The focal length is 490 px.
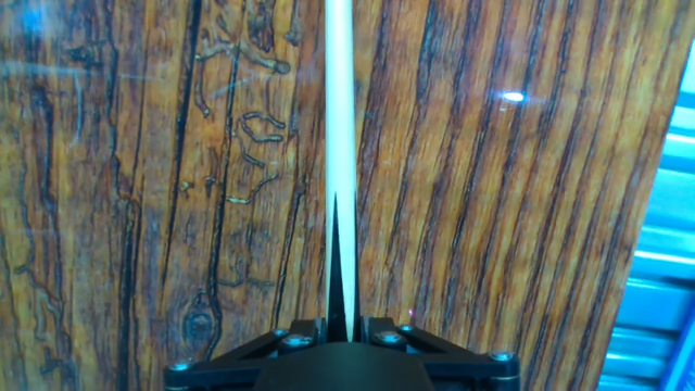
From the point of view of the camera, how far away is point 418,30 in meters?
0.280

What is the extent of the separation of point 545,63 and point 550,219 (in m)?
0.098

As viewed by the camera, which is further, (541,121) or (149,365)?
(149,365)

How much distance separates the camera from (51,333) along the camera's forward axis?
32.2 cm

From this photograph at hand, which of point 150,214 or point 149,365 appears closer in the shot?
point 150,214

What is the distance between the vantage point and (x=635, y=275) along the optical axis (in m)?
0.330

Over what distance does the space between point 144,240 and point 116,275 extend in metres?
0.031

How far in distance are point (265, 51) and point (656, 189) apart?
25.7cm

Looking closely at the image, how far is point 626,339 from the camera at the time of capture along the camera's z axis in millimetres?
344

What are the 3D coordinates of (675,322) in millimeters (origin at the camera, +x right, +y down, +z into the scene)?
(226, 91, 342)

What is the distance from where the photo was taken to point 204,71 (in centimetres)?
28.0

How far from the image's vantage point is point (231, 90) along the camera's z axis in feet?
0.931

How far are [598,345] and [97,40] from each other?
0.375m

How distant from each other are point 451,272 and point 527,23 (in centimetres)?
15.8

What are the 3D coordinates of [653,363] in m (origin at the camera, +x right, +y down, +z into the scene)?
(0.216, 0.123, 0.351)

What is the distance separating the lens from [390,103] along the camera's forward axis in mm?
290

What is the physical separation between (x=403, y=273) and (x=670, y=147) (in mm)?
184

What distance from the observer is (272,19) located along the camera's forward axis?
27.4cm

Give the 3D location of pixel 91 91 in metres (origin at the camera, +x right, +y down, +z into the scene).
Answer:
(-0.147, -0.056, 0.281)

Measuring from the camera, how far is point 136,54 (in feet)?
0.906
